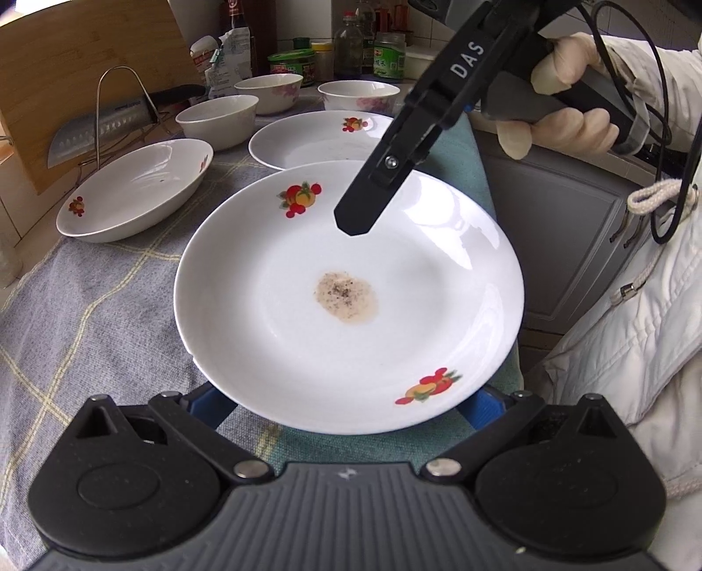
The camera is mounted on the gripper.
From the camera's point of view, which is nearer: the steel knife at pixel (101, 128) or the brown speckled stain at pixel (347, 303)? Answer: brown speckled stain
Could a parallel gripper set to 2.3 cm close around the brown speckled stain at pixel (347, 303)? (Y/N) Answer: N
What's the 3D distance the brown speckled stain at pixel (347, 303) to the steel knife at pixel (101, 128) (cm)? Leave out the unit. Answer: 39.2
